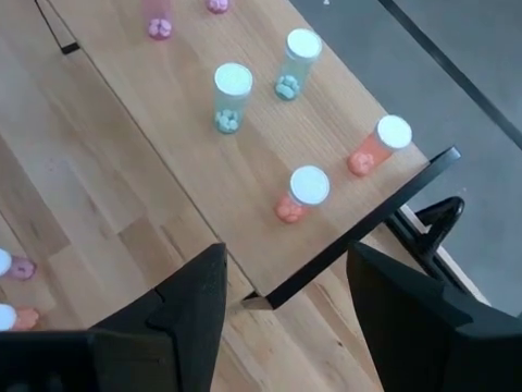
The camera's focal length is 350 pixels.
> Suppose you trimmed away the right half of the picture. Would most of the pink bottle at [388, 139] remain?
No
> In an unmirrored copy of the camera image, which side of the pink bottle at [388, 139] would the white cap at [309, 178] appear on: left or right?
Left
